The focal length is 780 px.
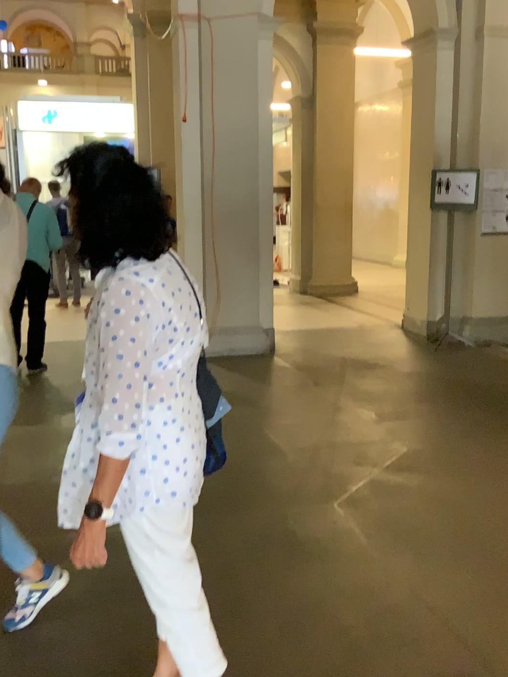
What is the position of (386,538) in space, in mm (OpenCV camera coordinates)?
(593, 890, 3445)

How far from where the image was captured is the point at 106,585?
311cm

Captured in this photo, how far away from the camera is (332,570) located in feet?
10.3

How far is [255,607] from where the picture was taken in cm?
289

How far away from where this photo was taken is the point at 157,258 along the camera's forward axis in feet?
6.09

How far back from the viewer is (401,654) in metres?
2.55

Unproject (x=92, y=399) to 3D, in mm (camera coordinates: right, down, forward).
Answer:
(-371, 141, 1796)

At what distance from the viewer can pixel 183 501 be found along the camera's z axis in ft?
6.42

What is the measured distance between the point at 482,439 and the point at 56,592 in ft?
9.30

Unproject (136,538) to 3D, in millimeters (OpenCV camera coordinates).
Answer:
(-292, 494, 1932)

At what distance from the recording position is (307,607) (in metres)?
2.87

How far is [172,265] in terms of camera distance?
190cm

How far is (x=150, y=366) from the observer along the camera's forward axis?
5.97ft
